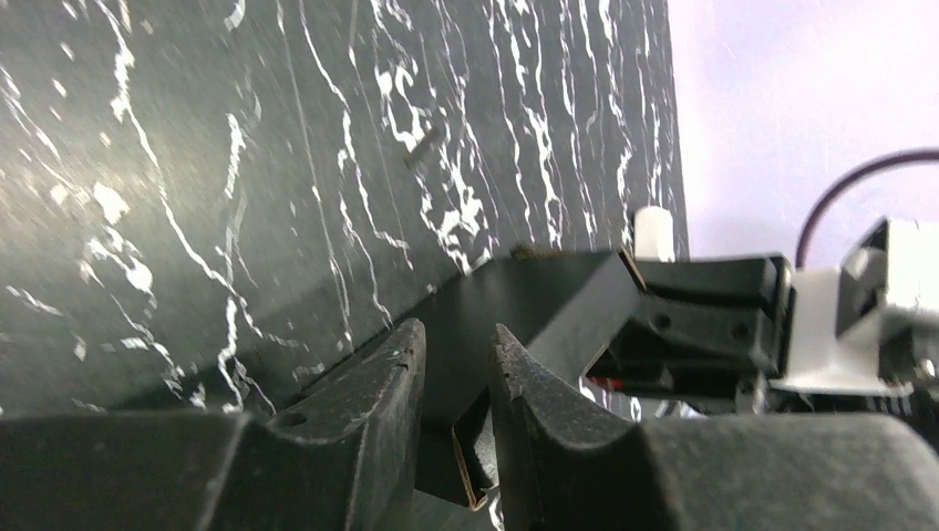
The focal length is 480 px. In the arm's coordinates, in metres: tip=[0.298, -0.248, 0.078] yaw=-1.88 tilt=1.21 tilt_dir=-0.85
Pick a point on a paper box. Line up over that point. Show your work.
Paper box: pixel (520, 300)
Where the gripper would land: (321, 320)
Offset right in the picture ≈ 0.058 m
Offset up in the picture ≈ 0.008 m
Picture right, in the arm's axes = (cos(yaw), sin(yaw)) = (cos(-1.88), sin(-1.88)) = (-0.304, -0.953)
Picture up, in the arm's axes = (-sin(yaw), cos(yaw)) = (0.953, -0.304)
Move = offset right × picture right + offset up × picture up = 0.058 × (-0.304, -0.953) + 0.008 × (0.953, -0.304) = (-0.010, -0.058) m
New position = tip + move = (0.298, -0.248) + (-0.010, -0.058) = (0.288, -0.306) m
Distance to move = √((-0.010)² + (-0.058)²) = 0.059 m
Lined up before moving (within 0.02 m)? 0.059 ≥ 0.02, so no
